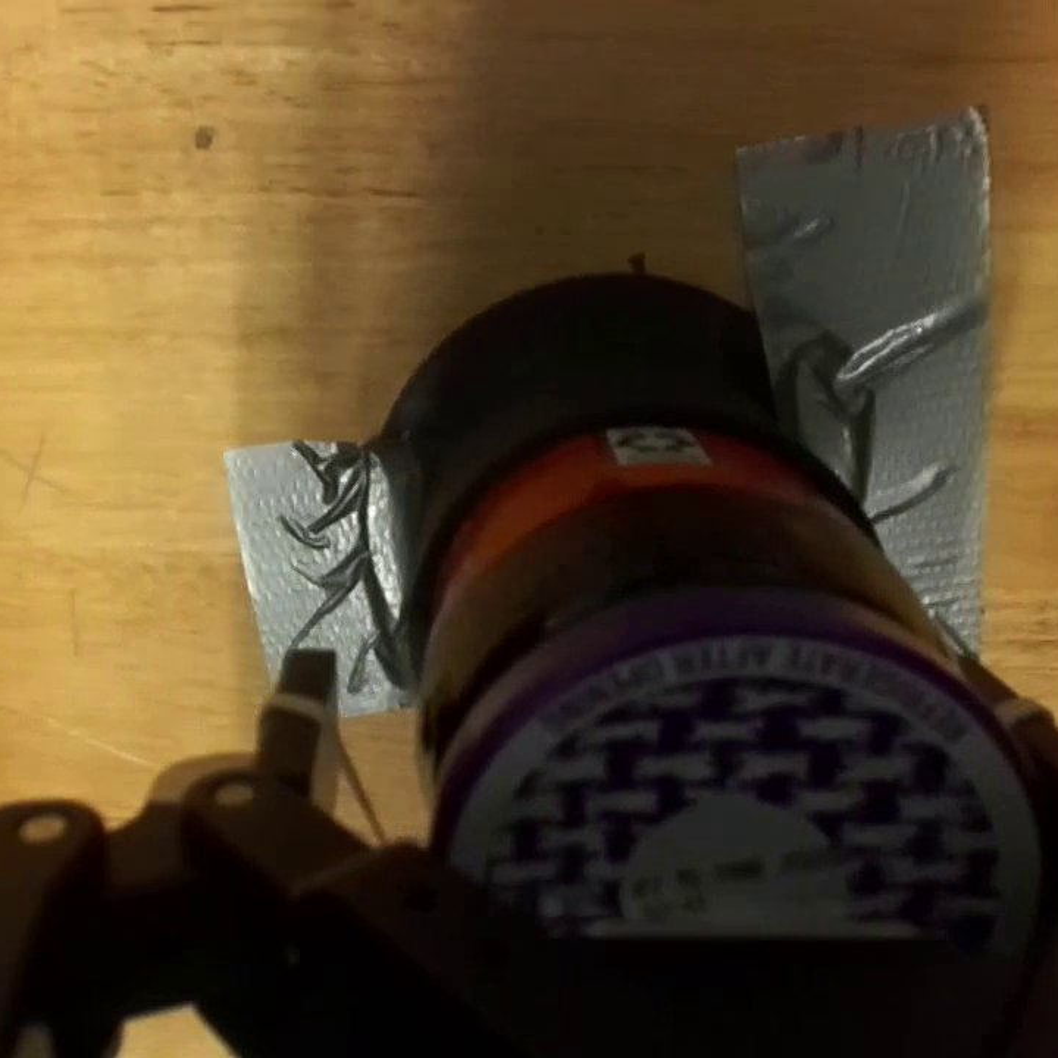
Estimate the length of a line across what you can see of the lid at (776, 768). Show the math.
Real size ≈ 6.0 cm
Edges: (451, 756), (1022, 778)
Apparent size = √((1022 − 451)² + (778 − 756)²) = 571 px
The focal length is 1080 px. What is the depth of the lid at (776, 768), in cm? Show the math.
Depth = focal length × real size / apparent size = 1080 × 6.0 / 571 = 11.3 cm
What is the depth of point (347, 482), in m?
0.240
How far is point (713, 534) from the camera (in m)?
0.132
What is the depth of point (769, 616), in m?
0.112
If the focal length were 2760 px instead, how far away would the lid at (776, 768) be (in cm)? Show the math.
Depth = focal length × real size / apparent size = 2760 × 6.0 / 571 = 29.0 cm
